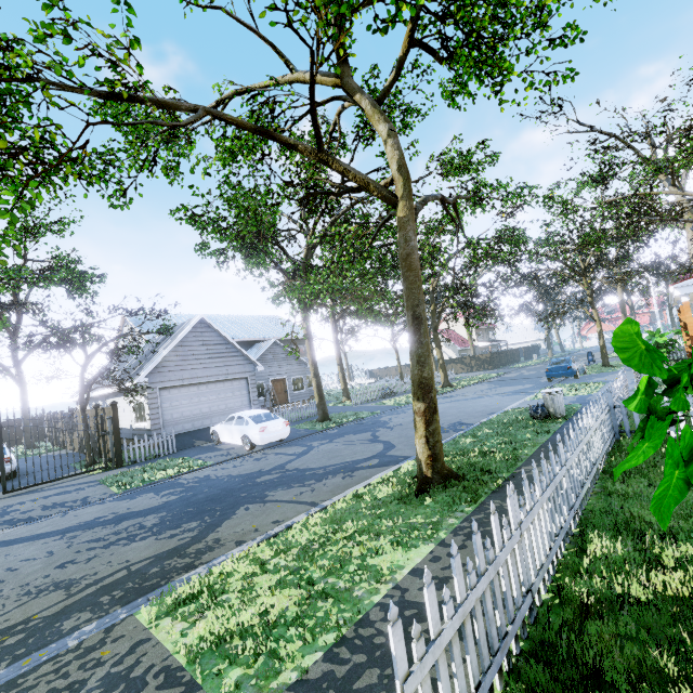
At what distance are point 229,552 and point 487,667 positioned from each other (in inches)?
178

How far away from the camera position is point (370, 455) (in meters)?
10.6

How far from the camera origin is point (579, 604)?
3205mm

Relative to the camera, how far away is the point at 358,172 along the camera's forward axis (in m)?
7.79

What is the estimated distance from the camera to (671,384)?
78.0 inches

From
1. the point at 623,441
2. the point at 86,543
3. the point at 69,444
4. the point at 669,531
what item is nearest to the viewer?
the point at 669,531

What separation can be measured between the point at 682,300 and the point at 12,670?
14.9 meters

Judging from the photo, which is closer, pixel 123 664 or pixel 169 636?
pixel 123 664

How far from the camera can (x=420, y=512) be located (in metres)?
5.93

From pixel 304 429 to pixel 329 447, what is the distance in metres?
5.09

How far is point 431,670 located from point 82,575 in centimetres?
581

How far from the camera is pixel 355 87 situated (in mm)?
8086

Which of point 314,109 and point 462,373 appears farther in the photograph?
point 462,373

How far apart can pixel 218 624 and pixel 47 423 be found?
33542 millimetres

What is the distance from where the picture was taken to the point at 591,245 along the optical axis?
24.2 metres

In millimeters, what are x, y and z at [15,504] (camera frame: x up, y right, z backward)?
(-4799, -10076, -10555)

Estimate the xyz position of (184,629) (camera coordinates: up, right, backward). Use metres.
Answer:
(-3.20, -1.83, -3.92)

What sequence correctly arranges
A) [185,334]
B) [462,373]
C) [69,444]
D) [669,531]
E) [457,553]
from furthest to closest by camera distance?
[462,373] > [69,444] > [185,334] > [669,531] > [457,553]

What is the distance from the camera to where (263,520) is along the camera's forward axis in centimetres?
684

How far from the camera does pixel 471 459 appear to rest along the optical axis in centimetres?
827

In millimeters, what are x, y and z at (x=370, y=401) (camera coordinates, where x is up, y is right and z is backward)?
(-4076, 1816, -25828)

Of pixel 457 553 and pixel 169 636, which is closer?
pixel 457 553

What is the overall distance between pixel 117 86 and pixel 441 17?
747 cm
